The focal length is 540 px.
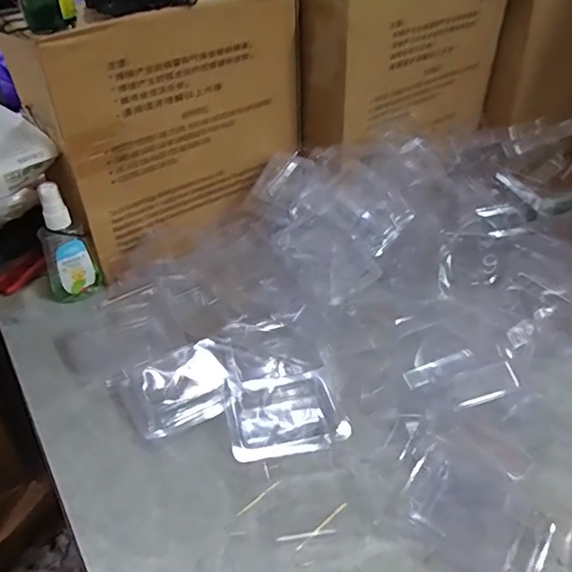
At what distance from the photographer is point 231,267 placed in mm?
587

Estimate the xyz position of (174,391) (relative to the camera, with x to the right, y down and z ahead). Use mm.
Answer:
(-97, 90, 473)

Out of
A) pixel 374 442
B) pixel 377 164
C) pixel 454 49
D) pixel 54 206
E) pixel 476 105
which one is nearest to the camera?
pixel 374 442

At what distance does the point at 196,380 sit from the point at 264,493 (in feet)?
0.375

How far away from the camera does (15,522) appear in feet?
2.182

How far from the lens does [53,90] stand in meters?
0.458

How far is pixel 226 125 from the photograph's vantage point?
1.956ft

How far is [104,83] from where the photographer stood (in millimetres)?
486

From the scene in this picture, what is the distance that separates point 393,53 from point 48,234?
42.4 cm

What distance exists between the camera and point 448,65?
667 millimetres

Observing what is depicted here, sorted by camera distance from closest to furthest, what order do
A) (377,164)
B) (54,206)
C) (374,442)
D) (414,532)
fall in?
(414,532), (374,442), (54,206), (377,164)

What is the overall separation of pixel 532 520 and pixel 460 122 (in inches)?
20.39

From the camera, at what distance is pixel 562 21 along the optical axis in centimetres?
68.9

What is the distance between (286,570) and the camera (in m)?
0.376

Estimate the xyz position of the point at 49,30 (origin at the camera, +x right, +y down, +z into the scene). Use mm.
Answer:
(-200, -217, 442)

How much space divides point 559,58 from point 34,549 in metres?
0.945

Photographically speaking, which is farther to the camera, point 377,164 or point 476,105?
point 476,105

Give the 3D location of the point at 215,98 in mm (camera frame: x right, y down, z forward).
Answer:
(-76, -203, 570)

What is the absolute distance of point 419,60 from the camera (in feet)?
2.079

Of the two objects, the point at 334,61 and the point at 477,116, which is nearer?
the point at 334,61

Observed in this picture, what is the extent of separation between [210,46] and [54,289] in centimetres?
30.9

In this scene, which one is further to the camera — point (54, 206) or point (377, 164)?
point (377, 164)

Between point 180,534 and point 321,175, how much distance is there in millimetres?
366
